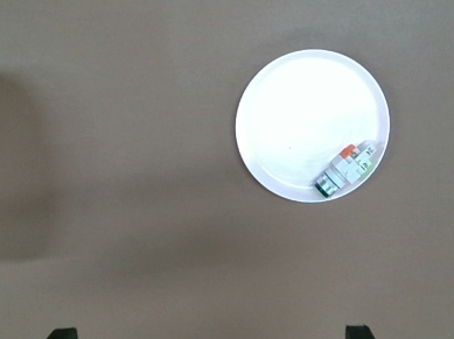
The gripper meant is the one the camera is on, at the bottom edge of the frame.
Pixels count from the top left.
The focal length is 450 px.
distance from fingertips to the small white plate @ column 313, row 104: 42.3 cm
